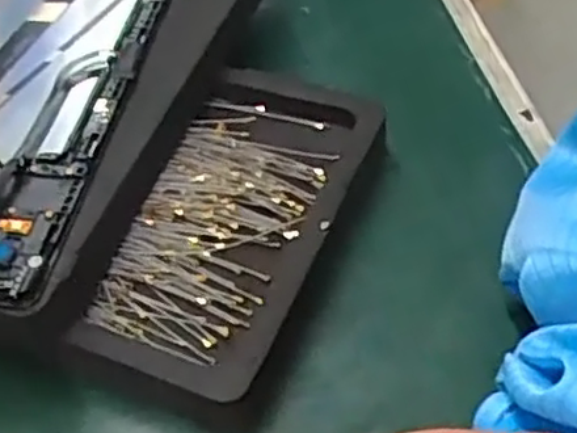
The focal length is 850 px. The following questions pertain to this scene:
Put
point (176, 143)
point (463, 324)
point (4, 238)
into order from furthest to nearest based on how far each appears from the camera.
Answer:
point (176, 143), point (463, 324), point (4, 238)

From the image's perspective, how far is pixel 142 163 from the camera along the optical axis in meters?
0.332

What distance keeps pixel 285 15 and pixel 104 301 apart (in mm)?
202

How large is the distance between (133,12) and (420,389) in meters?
0.206

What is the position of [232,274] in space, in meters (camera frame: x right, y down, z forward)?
(-0.021, 0.022, 0.318)

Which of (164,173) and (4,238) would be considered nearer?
(4,238)

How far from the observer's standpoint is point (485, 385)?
30.3cm

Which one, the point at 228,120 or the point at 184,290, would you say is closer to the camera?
the point at 184,290

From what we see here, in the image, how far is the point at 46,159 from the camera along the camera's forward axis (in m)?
0.311

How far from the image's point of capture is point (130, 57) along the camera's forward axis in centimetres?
34.9

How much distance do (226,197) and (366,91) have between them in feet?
0.359

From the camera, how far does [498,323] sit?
0.318m

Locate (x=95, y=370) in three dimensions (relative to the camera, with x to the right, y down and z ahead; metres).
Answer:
(-0.068, 0.054, 0.295)

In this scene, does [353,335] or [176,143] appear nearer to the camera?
[353,335]

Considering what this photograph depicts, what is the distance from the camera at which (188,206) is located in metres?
0.333

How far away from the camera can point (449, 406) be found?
30.0cm

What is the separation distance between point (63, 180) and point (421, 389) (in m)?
0.147

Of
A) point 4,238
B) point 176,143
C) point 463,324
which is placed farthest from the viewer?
point 176,143

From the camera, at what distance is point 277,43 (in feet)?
1.380

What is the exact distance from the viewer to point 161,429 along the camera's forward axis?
0.953ft

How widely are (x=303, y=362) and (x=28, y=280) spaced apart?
0.330ft

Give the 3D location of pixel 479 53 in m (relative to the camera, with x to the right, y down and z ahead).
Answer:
(0.090, -0.078, 0.415)

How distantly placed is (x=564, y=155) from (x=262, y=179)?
112 mm
